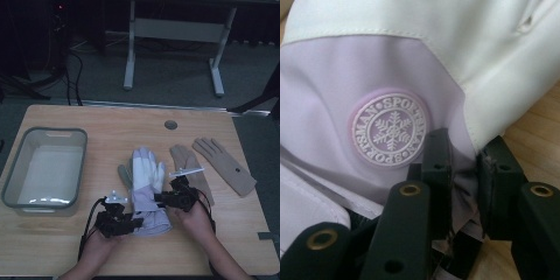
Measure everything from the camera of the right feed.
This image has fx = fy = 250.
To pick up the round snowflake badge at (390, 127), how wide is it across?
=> It's about 0.026 metres across.
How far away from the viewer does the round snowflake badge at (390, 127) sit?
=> 0.088 metres from the camera.
